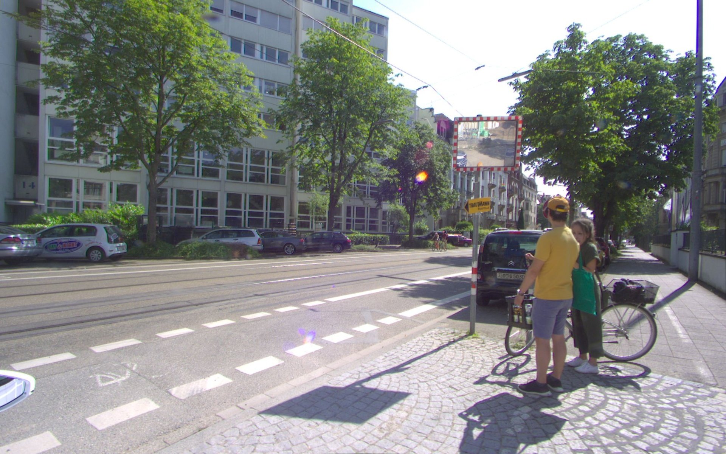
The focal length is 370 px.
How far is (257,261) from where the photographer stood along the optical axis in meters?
17.5

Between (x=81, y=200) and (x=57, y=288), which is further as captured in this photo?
(x=81, y=200)

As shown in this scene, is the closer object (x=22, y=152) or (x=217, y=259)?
(x=217, y=259)

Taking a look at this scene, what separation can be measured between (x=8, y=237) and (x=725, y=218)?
5903cm

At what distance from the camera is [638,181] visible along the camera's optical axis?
71.7 feet

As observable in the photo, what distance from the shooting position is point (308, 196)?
3781cm

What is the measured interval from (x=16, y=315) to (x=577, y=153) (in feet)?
50.8

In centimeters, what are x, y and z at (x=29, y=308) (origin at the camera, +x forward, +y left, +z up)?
(627, 564, -121)

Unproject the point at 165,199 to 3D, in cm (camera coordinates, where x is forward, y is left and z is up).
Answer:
(3280, 1745, 296)

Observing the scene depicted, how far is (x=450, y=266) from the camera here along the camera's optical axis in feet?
59.4

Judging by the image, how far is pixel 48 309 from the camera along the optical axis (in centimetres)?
623

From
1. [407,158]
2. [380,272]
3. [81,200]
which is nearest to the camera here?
[380,272]

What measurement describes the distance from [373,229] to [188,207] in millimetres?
21939

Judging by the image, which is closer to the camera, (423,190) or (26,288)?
(26,288)

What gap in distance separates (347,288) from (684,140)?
24553mm

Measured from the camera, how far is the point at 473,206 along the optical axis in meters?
70.6

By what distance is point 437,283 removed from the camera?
11.5m

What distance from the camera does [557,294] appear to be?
3.38m

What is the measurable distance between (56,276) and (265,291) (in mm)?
6246

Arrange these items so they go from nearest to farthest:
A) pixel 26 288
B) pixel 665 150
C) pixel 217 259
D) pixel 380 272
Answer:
1. pixel 26 288
2. pixel 380 272
3. pixel 217 259
4. pixel 665 150

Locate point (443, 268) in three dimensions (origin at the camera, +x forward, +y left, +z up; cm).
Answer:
(1636, -352, -148)

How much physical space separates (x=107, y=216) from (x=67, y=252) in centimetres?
727

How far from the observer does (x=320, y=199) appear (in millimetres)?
34715
